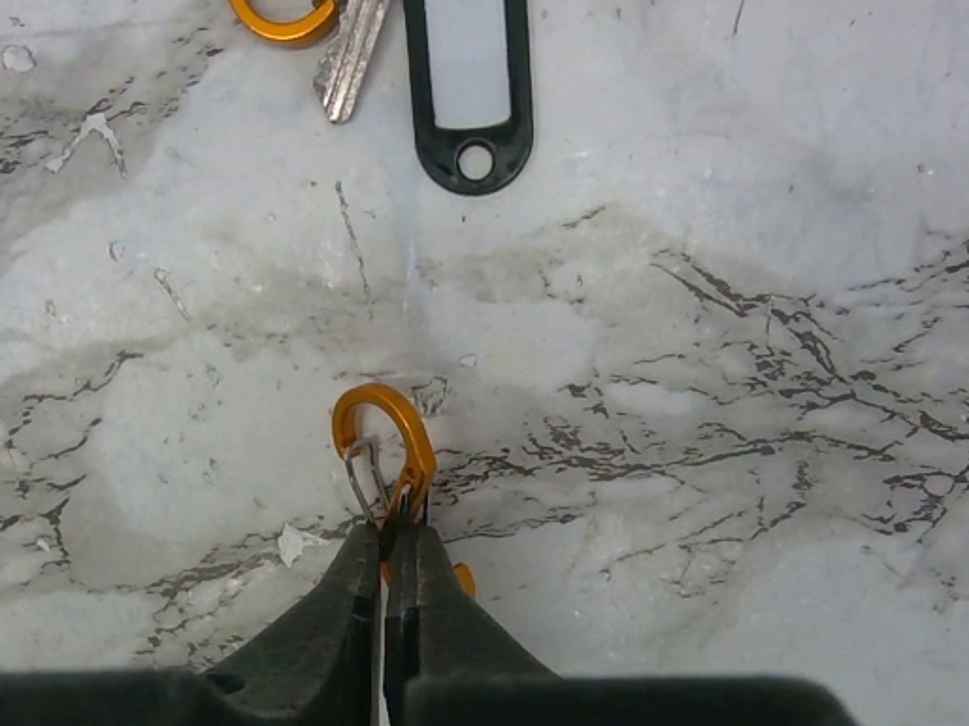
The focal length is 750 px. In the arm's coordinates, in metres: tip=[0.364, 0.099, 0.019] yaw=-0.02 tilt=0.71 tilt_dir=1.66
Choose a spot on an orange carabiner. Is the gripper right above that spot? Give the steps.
Orange carabiner: at (304, 31)
Spot straight below the gripper: (397, 530)
Offset right in the picture ≈ -0.015 m
Offset up in the picture ≈ 0.095 m
Picture right, in the arm's axes = (cos(yaw), sin(yaw)) = (cos(-0.02), sin(-0.02)) = (1.000, -0.020)
Picture up, in the arm's axes = (-sin(yaw), cos(yaw)) = (0.020, 1.000)
Move = offset right × picture right + offset up × picture up = -0.015 × (1.000, -0.020) + 0.095 × (0.020, 1.000) = (-0.013, 0.095) m
Target = tip + move = (0.364, 0.099) + (-0.013, 0.095) = (0.351, 0.194) m
Length of the move = √((-0.013)² + 0.095²) = 0.096 m
Lined up (within 0.02 m)? 0.096 ≥ 0.02, so no
